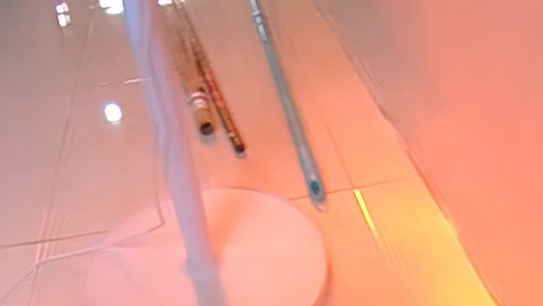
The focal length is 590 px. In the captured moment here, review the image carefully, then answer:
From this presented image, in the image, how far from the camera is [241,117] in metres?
1.390

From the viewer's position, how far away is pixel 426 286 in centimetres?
80.0

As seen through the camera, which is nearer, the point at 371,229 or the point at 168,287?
the point at 168,287

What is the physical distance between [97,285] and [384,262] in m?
0.406

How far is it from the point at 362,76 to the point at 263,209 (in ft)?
1.430

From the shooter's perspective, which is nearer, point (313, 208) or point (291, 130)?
point (313, 208)

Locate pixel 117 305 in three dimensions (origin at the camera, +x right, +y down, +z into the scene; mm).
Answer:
(-208, 207, 779)

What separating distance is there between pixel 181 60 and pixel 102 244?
2.008ft

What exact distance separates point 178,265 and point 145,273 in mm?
49

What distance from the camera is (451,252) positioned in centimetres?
83.6

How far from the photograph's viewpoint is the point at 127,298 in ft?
2.571

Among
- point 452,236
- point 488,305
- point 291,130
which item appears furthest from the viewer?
point 291,130

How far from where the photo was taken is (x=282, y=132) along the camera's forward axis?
1030mm

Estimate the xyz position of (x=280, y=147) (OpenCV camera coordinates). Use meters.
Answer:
(0.015, -0.008, 1.017)

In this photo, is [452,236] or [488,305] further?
[452,236]

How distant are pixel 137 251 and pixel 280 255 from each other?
0.680 feet

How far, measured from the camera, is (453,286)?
797mm

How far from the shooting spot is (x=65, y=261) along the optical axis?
868mm

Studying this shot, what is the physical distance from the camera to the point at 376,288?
798 mm

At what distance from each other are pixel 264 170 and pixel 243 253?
21.8 centimetres

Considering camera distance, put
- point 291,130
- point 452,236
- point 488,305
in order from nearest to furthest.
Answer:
point 488,305, point 452,236, point 291,130

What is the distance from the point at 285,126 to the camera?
1035mm

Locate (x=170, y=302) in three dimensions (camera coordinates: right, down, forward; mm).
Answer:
(-132, 195, 756)
